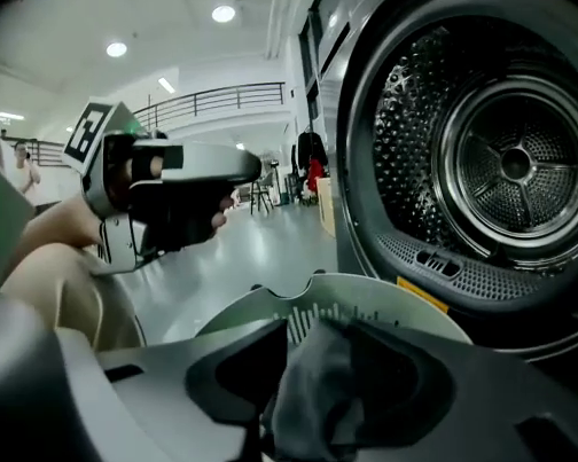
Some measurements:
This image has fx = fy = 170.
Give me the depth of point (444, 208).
0.47 m
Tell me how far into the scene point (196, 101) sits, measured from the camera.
4.29 m
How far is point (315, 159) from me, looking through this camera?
3.17 m
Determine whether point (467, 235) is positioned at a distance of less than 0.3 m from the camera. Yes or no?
no
